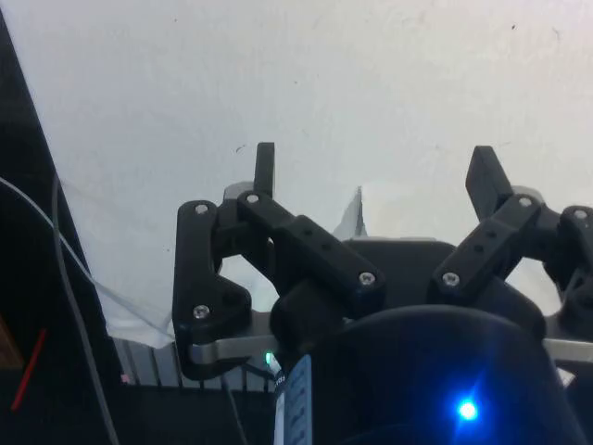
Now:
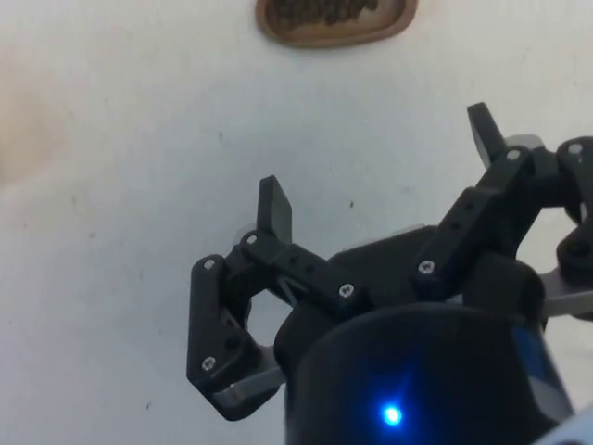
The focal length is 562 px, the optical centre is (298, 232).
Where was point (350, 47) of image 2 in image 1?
out of view
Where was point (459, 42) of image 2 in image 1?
out of view
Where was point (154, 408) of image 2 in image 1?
[243, 153]
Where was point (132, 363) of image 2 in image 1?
[253, 103]
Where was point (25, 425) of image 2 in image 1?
[118, 131]
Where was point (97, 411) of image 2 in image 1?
[193, 139]
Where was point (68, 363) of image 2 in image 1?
[199, 83]
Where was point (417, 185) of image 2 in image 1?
[568, 29]
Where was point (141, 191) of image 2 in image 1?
out of view
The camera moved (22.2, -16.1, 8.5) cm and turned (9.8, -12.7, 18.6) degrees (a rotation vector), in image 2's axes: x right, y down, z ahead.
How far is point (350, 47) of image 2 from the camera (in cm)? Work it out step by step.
Match in image 1: out of view, so can't triangulate
Depth by eye ≈ 36.3 cm
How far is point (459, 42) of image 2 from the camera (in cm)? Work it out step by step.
Match in image 1: out of view, so can't triangulate
Depth by eye ≈ 36.1 cm
